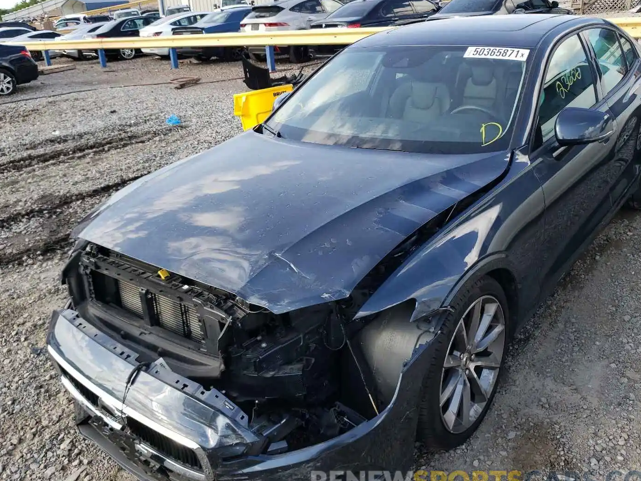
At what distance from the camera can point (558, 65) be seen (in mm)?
3277

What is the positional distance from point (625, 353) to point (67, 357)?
9.43 feet

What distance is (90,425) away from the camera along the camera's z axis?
2451 millimetres

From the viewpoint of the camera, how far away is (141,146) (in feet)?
25.9

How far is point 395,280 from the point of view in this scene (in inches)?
85.5

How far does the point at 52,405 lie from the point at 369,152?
7.20ft

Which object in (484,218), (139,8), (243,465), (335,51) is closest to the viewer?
(243,465)

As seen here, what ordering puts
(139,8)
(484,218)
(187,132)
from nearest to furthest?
(484,218) → (187,132) → (139,8)

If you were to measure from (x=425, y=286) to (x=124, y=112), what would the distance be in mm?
9385

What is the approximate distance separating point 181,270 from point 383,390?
876 millimetres

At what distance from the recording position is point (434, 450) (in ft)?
8.43

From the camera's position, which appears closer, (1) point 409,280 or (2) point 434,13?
(1) point 409,280

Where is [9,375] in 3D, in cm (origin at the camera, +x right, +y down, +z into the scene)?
(-183, 80, 334)

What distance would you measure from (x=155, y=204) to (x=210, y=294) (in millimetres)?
740

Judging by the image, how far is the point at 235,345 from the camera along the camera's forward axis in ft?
6.88

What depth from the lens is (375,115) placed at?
132 inches

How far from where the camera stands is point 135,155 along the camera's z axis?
7488 mm

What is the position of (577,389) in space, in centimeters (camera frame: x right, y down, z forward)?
(133, 77, 294)

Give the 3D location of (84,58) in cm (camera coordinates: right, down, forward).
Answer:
(-838, -646, 2007)

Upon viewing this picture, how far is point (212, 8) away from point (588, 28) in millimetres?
35351

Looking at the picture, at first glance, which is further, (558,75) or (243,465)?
(558,75)

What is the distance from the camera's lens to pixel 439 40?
351 centimetres

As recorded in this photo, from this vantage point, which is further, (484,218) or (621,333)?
(621,333)
